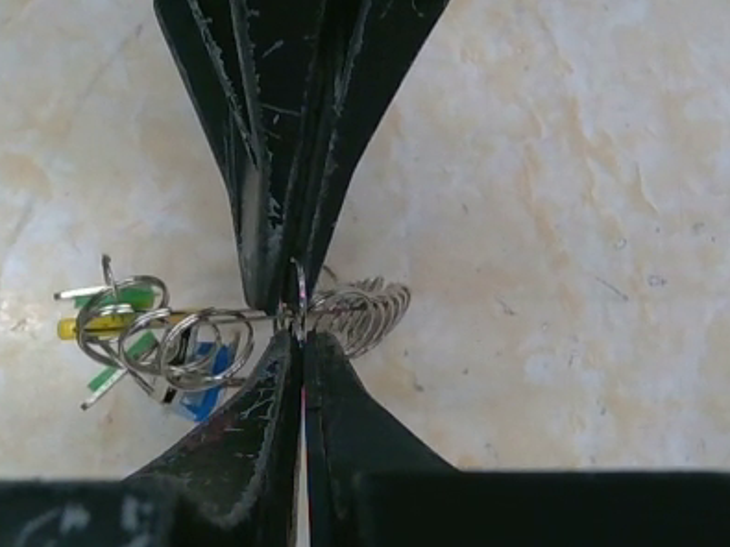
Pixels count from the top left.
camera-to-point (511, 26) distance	340 mm
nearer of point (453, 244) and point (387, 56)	point (387, 56)
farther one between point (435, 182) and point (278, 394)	point (435, 182)
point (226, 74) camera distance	143 mm
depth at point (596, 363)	333 mm
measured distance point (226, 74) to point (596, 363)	244 mm
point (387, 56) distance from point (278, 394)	62 mm
